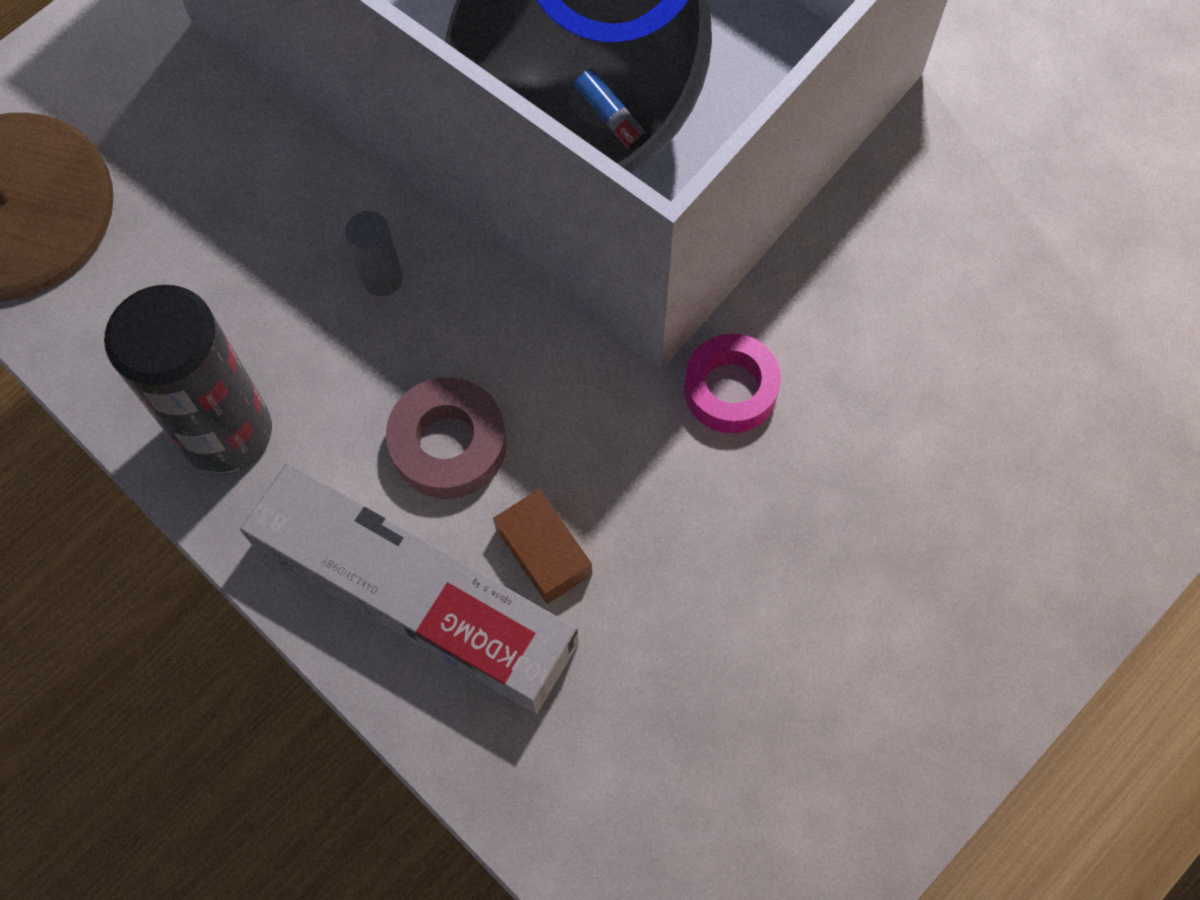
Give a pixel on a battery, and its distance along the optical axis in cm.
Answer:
(610, 108), 82.8 cm

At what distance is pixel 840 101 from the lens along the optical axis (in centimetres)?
77.7

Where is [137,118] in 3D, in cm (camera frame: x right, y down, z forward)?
(-28.5, -20.4, 89.0)

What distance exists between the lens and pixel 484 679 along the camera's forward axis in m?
0.749

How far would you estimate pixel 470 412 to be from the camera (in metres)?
0.799

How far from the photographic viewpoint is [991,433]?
0.813 m

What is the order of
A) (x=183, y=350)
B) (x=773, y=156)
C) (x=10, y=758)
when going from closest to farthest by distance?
1. (x=183, y=350)
2. (x=773, y=156)
3. (x=10, y=758)

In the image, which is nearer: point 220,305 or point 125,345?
point 125,345

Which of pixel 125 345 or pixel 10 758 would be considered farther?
pixel 10 758

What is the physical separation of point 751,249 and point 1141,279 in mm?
233

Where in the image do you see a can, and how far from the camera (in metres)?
[188, 377], 0.690 metres

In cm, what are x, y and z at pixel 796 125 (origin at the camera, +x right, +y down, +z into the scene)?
(10.0, -16.5, 73.6)

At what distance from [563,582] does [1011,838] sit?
261 mm

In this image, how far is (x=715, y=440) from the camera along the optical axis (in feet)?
2.666

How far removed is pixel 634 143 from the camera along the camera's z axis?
0.832 metres

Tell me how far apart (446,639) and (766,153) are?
0.963 ft

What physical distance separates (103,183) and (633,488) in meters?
0.366

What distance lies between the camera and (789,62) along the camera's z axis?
898mm

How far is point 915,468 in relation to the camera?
0.806 metres
